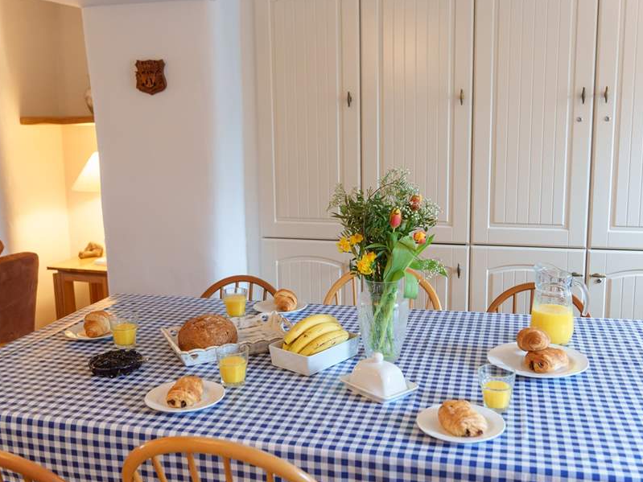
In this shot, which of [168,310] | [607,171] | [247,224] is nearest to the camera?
[168,310]

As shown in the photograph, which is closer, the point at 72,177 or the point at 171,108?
the point at 171,108

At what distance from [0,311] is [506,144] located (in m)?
2.29

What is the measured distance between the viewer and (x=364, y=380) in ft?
5.04

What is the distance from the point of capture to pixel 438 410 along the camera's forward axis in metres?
1.37

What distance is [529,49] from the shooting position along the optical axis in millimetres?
2741

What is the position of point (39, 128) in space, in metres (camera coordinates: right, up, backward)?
(-1.81, 0.73, -4.33)

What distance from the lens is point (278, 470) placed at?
1086mm

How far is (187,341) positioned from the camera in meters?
1.76

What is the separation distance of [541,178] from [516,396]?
1535mm

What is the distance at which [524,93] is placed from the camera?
2.78 meters

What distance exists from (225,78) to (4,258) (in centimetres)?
124

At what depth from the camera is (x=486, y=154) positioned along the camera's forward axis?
2862 mm

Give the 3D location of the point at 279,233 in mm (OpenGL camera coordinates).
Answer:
(-200, 35, -3195)

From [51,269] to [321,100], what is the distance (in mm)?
2065

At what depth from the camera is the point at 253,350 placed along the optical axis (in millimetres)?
1799

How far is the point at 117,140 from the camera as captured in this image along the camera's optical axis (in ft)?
10.1

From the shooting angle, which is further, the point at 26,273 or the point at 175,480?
the point at 26,273

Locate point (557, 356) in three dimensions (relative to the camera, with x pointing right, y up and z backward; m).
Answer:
(0.58, -0.28, -1.61)

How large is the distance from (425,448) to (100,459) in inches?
26.4

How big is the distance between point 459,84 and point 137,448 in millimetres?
2175

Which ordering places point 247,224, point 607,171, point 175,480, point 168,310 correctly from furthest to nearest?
point 247,224 > point 607,171 > point 168,310 > point 175,480

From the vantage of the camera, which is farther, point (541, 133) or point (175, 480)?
point (541, 133)
